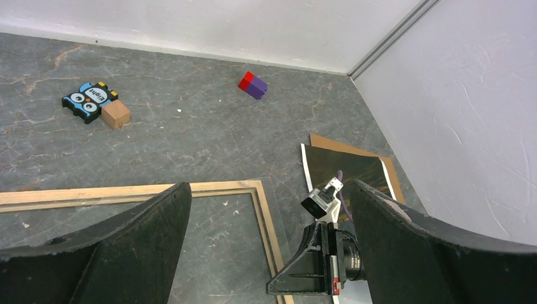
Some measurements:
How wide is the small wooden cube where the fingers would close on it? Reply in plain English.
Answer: The true width of the small wooden cube is 0.039 m.
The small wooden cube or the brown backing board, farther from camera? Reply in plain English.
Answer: Between the small wooden cube and the brown backing board, the more distant from the lens is the brown backing board.
